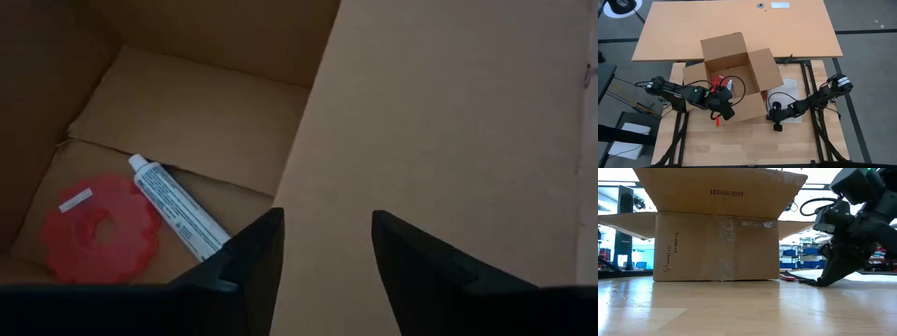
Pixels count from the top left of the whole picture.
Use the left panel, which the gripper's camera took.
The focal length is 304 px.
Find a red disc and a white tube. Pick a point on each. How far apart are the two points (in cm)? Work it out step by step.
Red disc: at (100, 227), depth ≈ 32.4 cm
White tube: at (176, 207), depth ≈ 31.8 cm
Difference across the image ≈ 8.9 cm
Depth difference = 32.4 - 31.8 = 0.6 cm
Straight-line distance = √(difference across the image² + depth difference²) = √(8.9² + 0.6²) = 8.9 cm
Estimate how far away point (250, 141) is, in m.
0.358
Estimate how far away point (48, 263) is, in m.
0.317
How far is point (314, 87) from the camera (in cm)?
21.1
